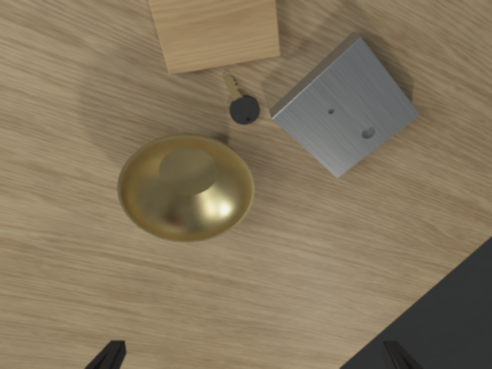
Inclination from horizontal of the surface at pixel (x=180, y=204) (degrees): 37
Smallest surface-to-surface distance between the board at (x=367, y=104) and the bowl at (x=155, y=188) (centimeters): 3.9
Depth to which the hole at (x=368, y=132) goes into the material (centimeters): 0.4
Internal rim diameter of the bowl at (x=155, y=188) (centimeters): 10.7
